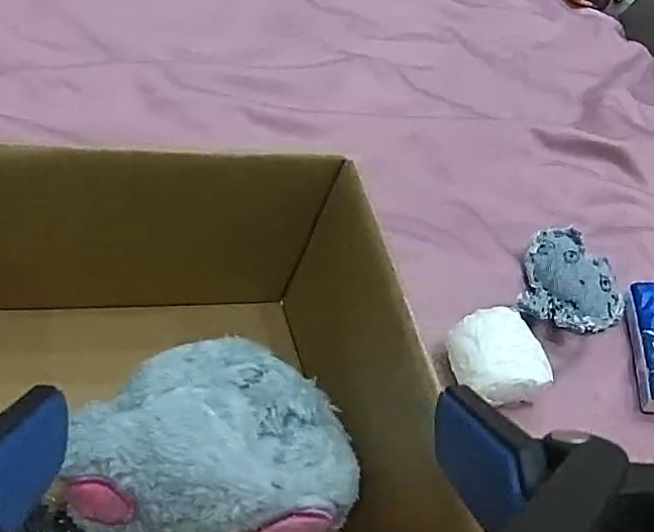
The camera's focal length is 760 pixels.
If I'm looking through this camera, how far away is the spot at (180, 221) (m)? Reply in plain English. The spot at (180, 221) sits 0.274 m from the camera.
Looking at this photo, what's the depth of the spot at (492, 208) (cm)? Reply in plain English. The distance from the camera to the spot at (492, 208) is 42.1 cm.
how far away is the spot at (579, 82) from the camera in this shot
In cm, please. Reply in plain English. In this image, the depth of the spot at (579, 82) is roughly 54.6 cm.
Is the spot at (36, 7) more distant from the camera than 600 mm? No.
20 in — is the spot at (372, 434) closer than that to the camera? Yes.
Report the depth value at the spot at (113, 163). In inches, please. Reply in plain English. The distance between the lens and the spot at (113, 163) is 9.7 in.
